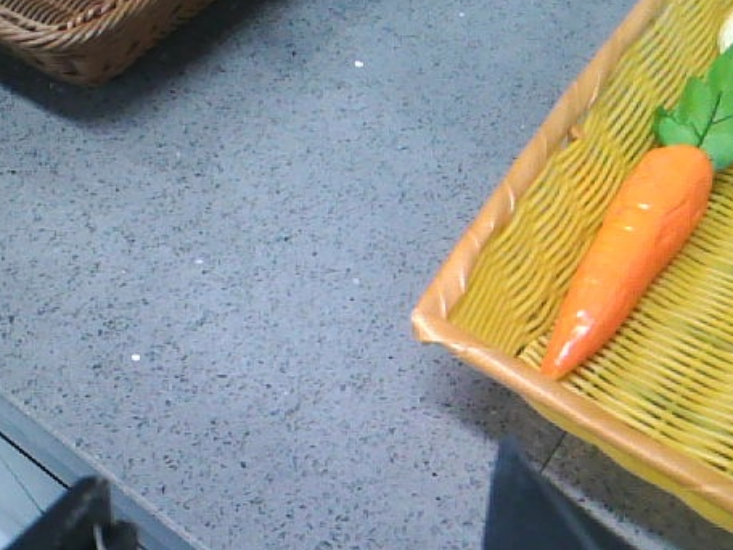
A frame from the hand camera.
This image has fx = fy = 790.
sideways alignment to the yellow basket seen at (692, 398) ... 0.169 m right.
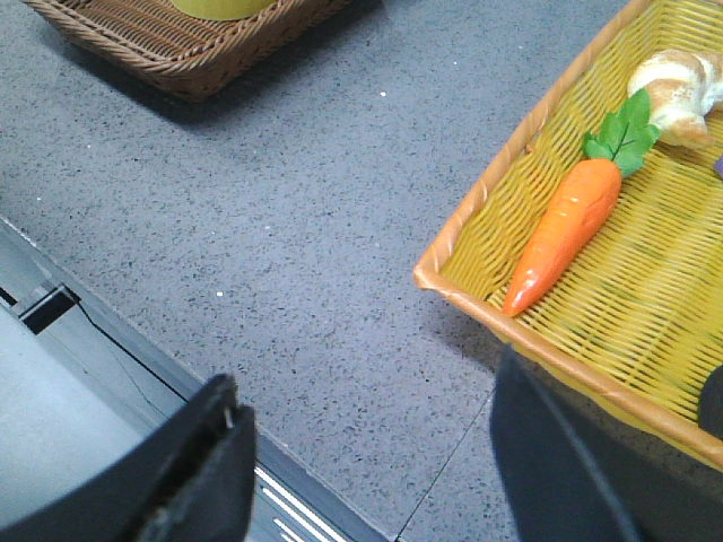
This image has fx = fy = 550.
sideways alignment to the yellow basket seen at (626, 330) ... 0.164 m right.
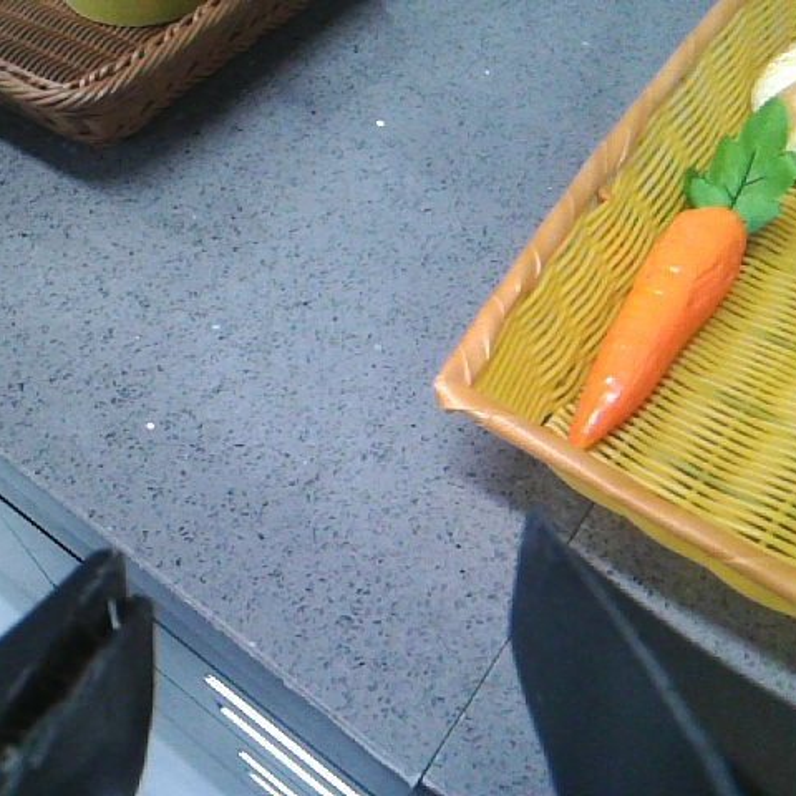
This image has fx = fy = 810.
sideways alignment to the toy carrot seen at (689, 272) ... 0.161 m right.
